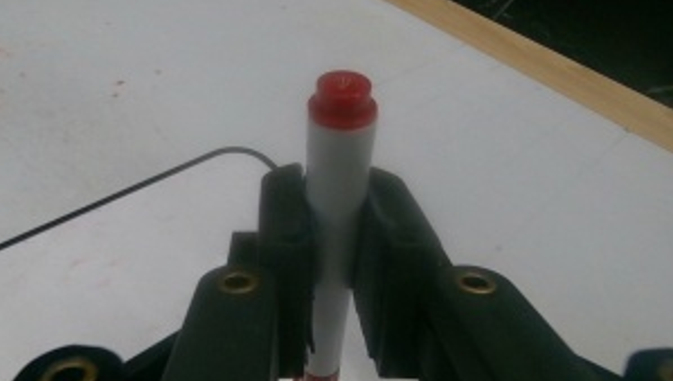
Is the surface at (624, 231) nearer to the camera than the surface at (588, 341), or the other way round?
It looks like the surface at (588, 341) is nearer.

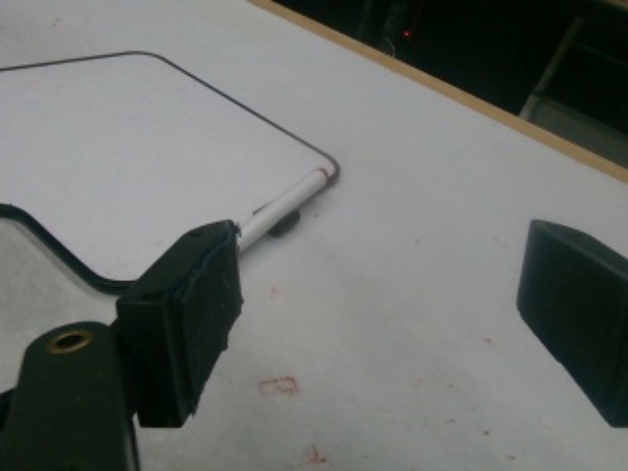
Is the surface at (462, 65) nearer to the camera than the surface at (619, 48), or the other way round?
It looks like the surface at (619, 48) is nearer.

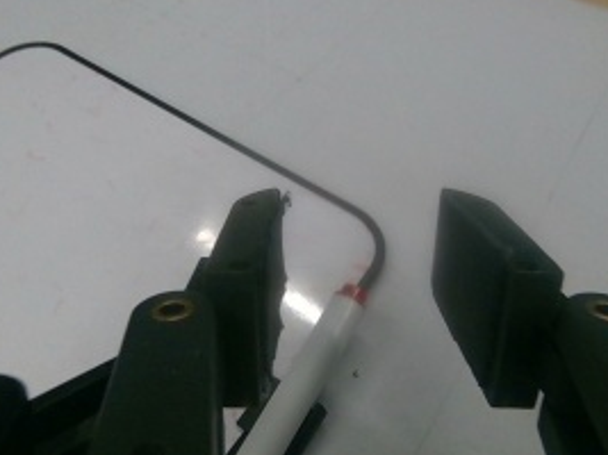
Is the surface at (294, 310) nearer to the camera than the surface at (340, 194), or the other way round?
It looks like the surface at (294, 310) is nearer.

